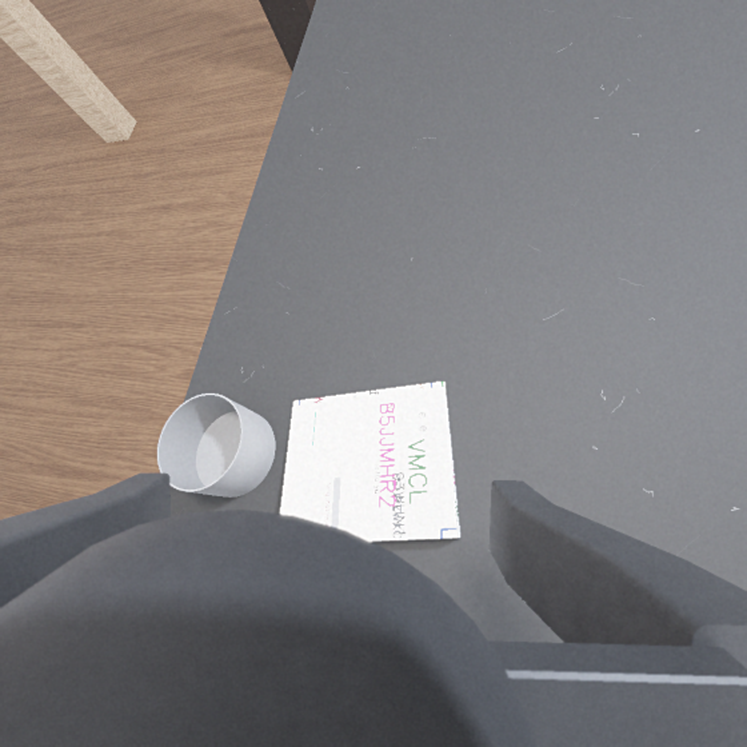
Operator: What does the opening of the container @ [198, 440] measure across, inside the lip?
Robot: 7 centimetres
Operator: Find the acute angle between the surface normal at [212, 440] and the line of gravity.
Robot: 0°
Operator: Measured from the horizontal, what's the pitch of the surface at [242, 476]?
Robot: 89°
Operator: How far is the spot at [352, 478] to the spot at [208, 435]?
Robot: 13 centimetres
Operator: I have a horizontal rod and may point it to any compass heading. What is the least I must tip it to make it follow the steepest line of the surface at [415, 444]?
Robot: 8°
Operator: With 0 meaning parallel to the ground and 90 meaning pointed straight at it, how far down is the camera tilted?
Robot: 63°
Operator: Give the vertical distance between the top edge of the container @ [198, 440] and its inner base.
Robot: 4 centimetres
